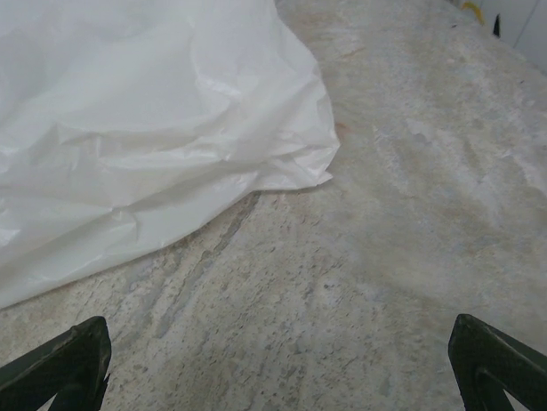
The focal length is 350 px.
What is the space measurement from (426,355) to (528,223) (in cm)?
9.0

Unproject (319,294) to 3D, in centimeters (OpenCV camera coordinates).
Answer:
(1.9, 3.7, 14.5)

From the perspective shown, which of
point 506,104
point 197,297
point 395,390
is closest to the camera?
point 395,390

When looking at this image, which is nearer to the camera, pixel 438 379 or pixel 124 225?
pixel 438 379

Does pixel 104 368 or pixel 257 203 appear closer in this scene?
pixel 104 368

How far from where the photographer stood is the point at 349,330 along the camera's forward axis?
0.134 metres

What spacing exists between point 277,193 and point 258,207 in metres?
0.014

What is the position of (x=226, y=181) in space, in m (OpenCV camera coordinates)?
(-0.025, -0.012, 0.184)

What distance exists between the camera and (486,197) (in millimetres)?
179

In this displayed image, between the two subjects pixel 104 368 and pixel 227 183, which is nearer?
pixel 104 368

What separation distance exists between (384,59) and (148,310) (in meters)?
0.262

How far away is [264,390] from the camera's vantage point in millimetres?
120

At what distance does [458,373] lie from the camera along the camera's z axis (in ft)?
0.282

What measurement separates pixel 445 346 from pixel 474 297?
27 mm

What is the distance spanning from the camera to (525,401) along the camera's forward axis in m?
0.065

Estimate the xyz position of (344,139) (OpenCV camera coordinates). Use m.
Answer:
(0.044, -0.041, 0.215)

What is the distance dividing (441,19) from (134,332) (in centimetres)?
38.4

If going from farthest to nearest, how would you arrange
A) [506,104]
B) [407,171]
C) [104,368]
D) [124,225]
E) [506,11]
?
[506,11], [506,104], [407,171], [124,225], [104,368]

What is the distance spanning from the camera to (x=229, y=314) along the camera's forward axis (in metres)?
0.140

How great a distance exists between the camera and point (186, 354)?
13.0cm

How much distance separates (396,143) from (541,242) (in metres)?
0.090

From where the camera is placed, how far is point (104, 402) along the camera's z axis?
119 millimetres

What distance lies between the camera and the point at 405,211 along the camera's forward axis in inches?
6.85
